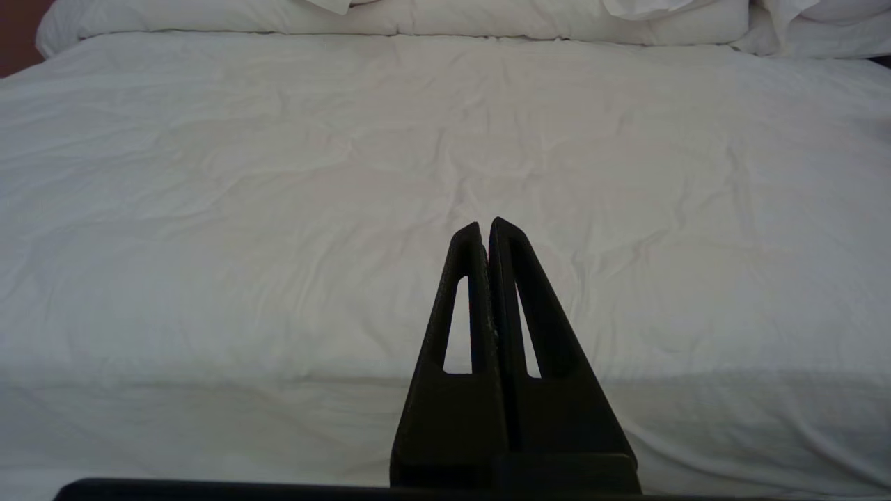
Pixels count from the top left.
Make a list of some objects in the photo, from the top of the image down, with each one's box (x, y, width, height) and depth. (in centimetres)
1. white pillow: [731, 6, 160, 52]; 112.1 cm
2. white duvet: [0, 33, 891, 467]; 49.6 cm

